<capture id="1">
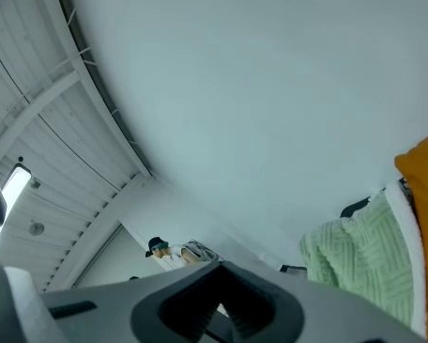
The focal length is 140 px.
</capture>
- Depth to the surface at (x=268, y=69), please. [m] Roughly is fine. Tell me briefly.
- Maybe 0.31 metres.
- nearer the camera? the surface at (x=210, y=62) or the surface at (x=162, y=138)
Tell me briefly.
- The surface at (x=210, y=62) is in front.
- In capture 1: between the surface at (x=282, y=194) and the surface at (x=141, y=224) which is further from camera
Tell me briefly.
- That would be the surface at (x=141, y=224).
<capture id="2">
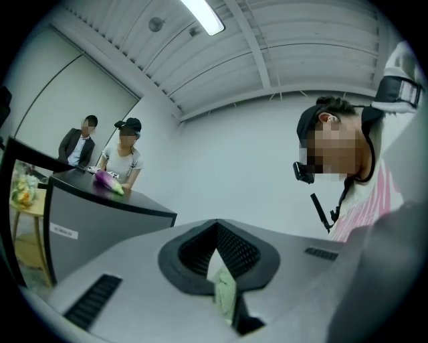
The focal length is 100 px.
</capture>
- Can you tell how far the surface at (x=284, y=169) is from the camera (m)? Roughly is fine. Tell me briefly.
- Looks like 0.72 metres.
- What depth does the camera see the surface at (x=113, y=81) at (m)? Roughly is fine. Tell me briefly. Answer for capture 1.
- Close to 0.91 metres.
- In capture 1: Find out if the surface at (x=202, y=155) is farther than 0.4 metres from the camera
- Yes
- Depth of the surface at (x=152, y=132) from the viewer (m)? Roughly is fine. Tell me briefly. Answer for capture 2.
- Roughly 1.45 metres from the viewpoint.
